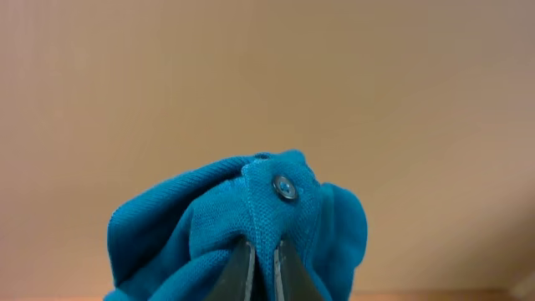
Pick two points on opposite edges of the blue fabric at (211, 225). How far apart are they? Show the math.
True span ≈ 10.9 cm
Edge pixels: (109, 225), (366, 225)
Span in the image = 366 - 109 = 257 px
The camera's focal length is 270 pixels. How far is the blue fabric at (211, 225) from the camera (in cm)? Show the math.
Depth = focal length * true span / span in the image = 270 * 10.9 / 257 = 11.5 cm
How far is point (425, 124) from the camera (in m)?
0.45
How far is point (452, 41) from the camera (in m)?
0.38
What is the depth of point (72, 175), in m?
0.38
